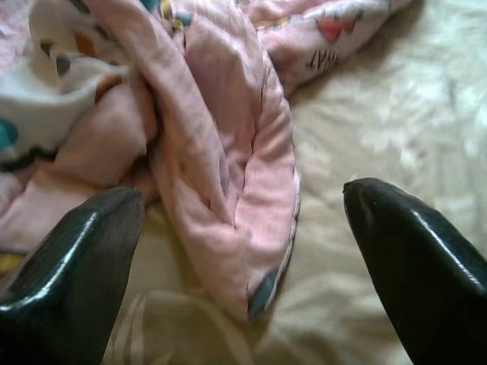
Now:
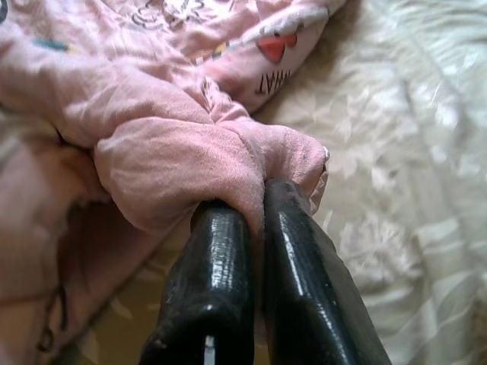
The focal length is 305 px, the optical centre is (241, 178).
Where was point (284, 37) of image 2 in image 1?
[343, 22]
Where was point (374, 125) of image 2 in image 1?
[413, 112]
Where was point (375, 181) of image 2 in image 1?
[403, 158]
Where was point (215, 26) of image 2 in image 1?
[280, 2]
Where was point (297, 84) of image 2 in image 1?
[346, 68]
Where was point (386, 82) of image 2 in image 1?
[434, 76]
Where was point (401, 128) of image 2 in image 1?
[438, 117]
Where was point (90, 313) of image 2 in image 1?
hidden
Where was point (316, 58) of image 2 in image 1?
[369, 48]
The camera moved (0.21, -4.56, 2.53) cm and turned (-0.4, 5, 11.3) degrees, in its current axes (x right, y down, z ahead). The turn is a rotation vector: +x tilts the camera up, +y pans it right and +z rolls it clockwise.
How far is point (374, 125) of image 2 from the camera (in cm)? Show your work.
Match in image 1: (413, 112)
Lens distortion: small
Without the rotation = (413, 112) rotated by (0.4, -5, -11.3) degrees = (364, 84)
Disparity in y = 84 - 125 = -41 px
Pixels from centre = 84 - 178 = -94 px
Depth = (focal length * move down - pixels from centre * move ahead) / disparity = (305 * (-4.56) - (-94) * 2.53) / (-41) = (-1390.8 - (-237.82)) / (-41) = -1152.98 / (-41) = 28.1 cm
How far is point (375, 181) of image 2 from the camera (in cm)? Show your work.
Match in image 1: (403, 158)
Lens distortion: small
Without the rotation = (403, 158) rotated by (0.4, -5, -11.3) degrees = (364, 129)
Disparity in y = 129 - 181 = -52 px
Pixels from centre = 129 - 178 = -49 px
Depth = (focal length * move down - pixels from centre * move ahead) / disparity = (305 * (-4.56) - (-49) * 2.53) / (-52) = (-1390.8 - (-123.97)) / (-52) = -1266.83 / (-52) = 24.4 cm
